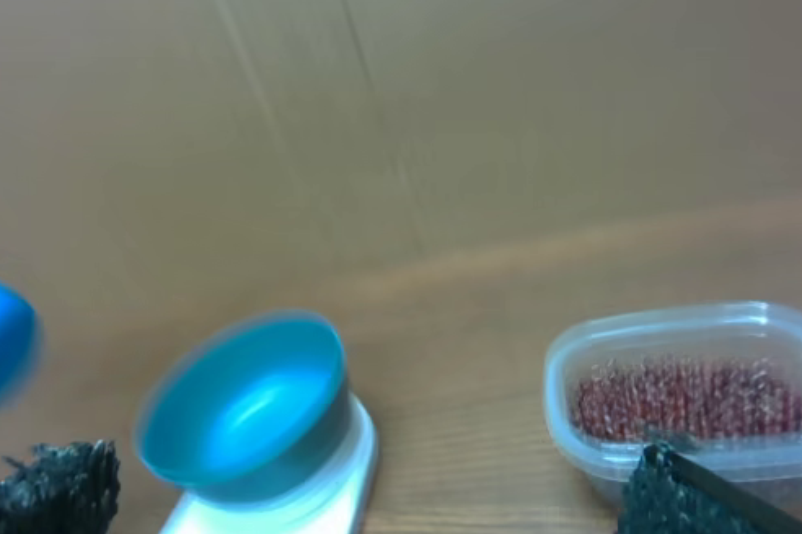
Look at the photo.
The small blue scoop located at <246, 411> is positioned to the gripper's left.
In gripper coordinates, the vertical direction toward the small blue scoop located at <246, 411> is down.
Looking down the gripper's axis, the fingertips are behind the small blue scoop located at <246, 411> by 30.8 centimeters.
